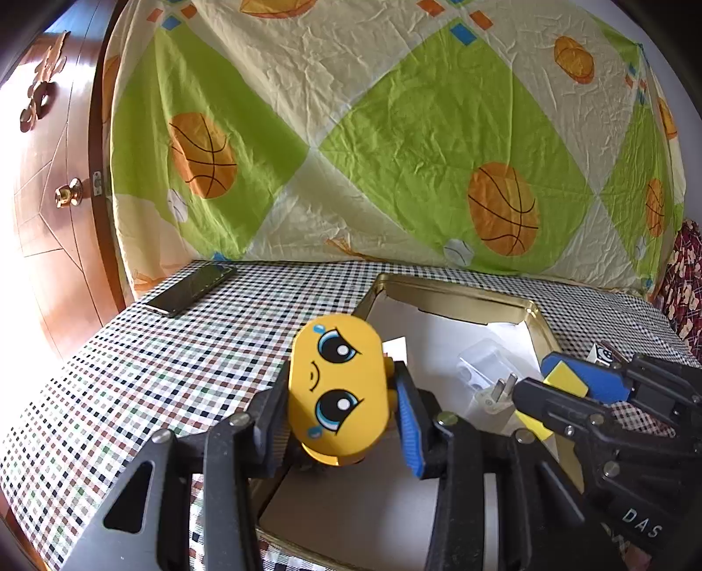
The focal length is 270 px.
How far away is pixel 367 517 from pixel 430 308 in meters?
0.24

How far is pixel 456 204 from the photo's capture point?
375 mm

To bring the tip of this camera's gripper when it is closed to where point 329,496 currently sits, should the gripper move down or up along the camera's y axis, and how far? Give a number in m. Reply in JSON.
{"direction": "down", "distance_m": 0.078}

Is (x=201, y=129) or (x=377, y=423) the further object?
(x=201, y=129)

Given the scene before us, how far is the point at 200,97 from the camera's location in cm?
29.9

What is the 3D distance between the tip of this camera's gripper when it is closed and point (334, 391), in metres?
0.04

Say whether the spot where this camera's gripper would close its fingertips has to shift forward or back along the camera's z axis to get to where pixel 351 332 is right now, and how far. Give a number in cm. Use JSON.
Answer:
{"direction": "back", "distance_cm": 1.8}

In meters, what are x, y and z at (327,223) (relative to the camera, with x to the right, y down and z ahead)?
(-0.026, -0.125, 0.426)

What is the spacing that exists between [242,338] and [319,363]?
19.5cm

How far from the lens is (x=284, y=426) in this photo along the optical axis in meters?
0.09

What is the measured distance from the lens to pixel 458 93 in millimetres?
287

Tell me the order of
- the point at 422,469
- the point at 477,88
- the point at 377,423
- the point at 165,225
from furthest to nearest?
1. the point at 165,225
2. the point at 477,88
3. the point at 377,423
4. the point at 422,469

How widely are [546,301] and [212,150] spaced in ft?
2.01

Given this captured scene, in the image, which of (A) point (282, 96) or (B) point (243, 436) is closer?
(B) point (243, 436)

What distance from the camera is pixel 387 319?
28.9 cm

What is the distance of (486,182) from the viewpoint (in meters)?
0.35

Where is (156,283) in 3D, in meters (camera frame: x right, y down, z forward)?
(-0.401, -0.036, 0.474)

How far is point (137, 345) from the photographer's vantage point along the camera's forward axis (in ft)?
0.79

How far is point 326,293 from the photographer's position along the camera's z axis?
37.1 centimetres

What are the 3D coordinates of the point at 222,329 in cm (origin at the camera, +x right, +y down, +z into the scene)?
(-13.8, 3.3, 28.4)

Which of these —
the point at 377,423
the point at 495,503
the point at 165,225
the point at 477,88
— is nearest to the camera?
the point at 377,423

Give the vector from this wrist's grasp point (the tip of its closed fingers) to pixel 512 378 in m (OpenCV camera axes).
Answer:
(0.105, 0.014, 0.006)

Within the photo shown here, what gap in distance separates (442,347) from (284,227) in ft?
1.01

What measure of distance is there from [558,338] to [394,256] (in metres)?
0.30

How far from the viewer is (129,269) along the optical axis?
420 mm

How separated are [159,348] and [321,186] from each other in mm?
327

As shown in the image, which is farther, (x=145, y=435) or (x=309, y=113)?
(x=309, y=113)
